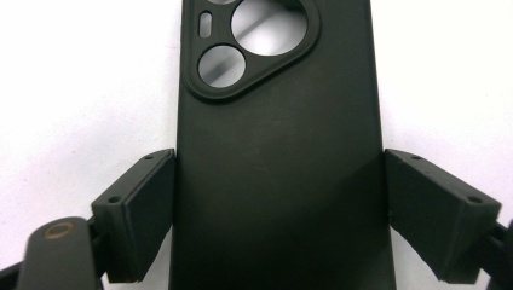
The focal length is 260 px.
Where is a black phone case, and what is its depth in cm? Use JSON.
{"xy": [280, 227], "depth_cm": 8.4}
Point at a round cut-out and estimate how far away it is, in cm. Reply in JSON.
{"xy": [270, 21], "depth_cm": 10.7}
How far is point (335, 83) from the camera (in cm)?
8.9
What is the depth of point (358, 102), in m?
0.089
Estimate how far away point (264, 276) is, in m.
0.082
